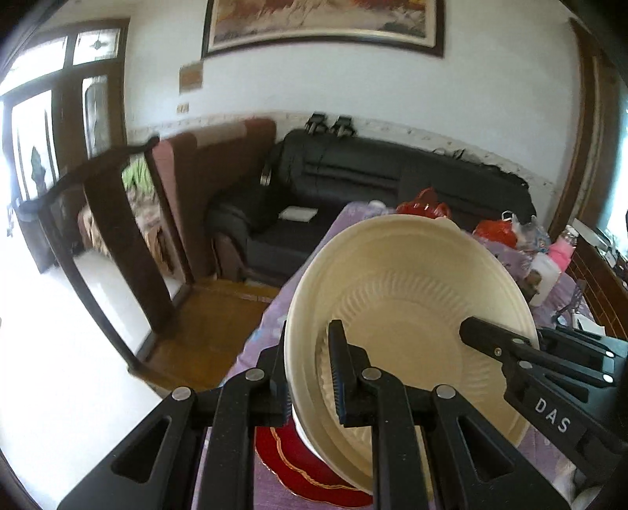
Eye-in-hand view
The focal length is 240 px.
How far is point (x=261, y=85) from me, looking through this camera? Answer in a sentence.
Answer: From the lens, point (x=261, y=85) is about 145.0 centimeters away.
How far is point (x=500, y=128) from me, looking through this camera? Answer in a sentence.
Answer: From the lens, point (x=500, y=128) is about 109.5 centimeters away.
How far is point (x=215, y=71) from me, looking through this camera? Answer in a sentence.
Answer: From the lens, point (x=215, y=71) is about 142.8 centimeters away.
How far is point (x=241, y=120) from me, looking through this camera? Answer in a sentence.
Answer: From the lens, point (x=241, y=120) is about 129.5 centimeters away.
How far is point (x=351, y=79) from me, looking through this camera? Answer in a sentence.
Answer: From the lens, point (x=351, y=79) is about 127.5 centimeters away.
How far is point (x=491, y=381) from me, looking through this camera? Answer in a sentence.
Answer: From the lens, point (x=491, y=381) is about 10.8 centimeters away.
